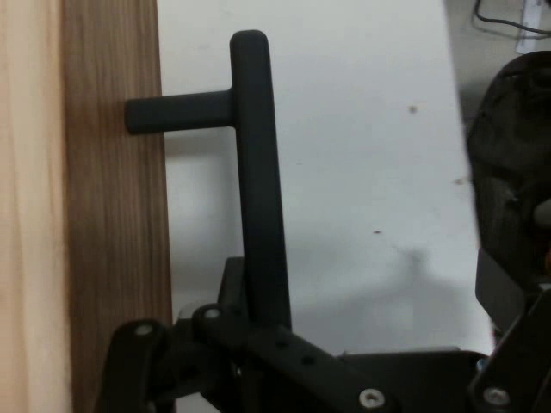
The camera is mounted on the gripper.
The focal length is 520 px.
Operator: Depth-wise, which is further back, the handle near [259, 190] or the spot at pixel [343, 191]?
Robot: spot at pixel [343, 191]
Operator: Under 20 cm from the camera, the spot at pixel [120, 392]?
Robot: yep
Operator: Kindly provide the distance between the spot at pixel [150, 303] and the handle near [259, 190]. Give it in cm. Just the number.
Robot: 6.8
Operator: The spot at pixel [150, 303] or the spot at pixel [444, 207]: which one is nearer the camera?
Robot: spot at pixel [150, 303]
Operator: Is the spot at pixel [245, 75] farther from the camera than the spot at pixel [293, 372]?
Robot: yep
